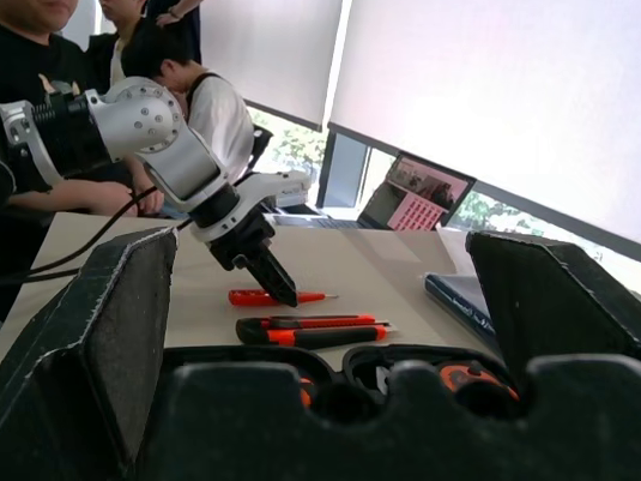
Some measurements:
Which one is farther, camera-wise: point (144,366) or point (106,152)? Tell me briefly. My answer is point (106,152).
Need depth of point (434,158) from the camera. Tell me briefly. I'd estimate 1.188 metres.
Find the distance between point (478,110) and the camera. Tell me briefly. About 1.076 metres from the camera.
